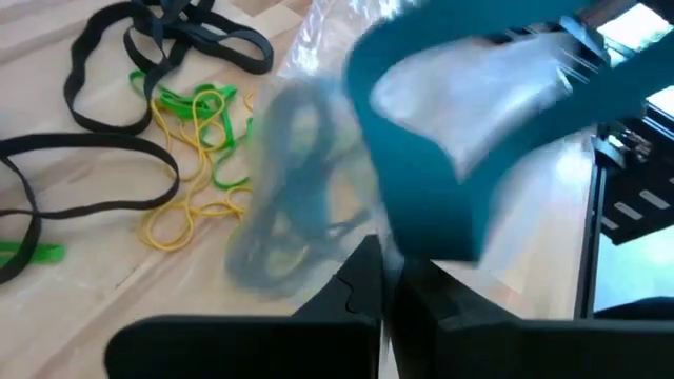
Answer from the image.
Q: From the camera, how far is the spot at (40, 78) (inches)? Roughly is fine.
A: Roughly 11 inches from the viewpoint.
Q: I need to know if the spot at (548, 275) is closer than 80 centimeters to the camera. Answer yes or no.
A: Yes
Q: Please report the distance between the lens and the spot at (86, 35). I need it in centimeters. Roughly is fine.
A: Looks like 30 centimeters.
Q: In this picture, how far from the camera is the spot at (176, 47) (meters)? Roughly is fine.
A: The camera is 0.33 meters from the spot at (176, 47).
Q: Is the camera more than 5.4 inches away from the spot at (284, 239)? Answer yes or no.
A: Yes
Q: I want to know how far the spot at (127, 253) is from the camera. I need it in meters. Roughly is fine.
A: I'd say 0.23 meters.
